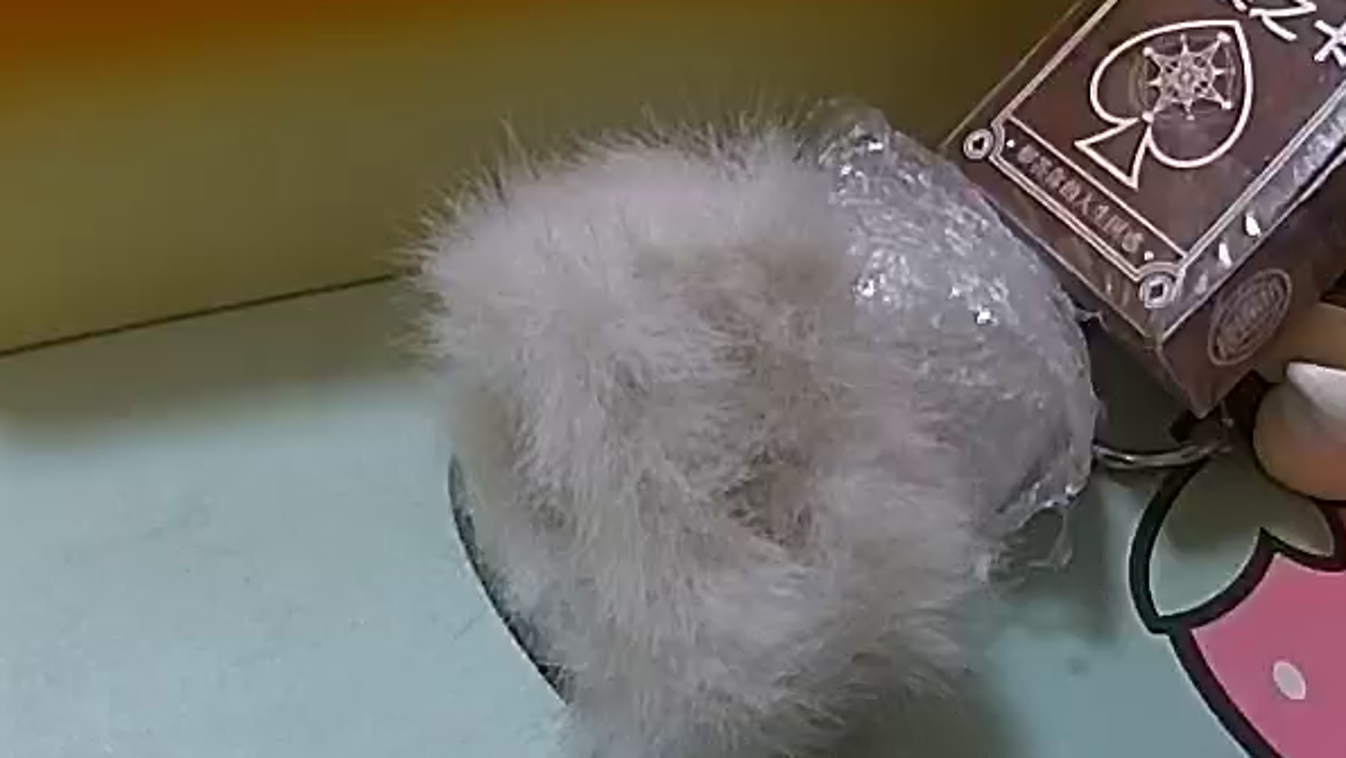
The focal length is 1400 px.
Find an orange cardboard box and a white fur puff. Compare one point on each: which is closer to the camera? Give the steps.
Orange cardboard box: at (304, 21), depth: about 14.0 cm
White fur puff: at (711, 406), depth: about 11.0 cm
Depths: 11.0 < 14.0
Closer: white fur puff
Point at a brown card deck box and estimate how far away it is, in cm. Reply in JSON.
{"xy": [1231, 89], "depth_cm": 13.2}
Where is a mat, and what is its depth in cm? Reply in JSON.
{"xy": [123, 745], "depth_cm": 12.6}
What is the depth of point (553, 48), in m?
0.151
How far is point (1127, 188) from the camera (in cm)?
13.6
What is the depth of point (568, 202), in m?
0.116
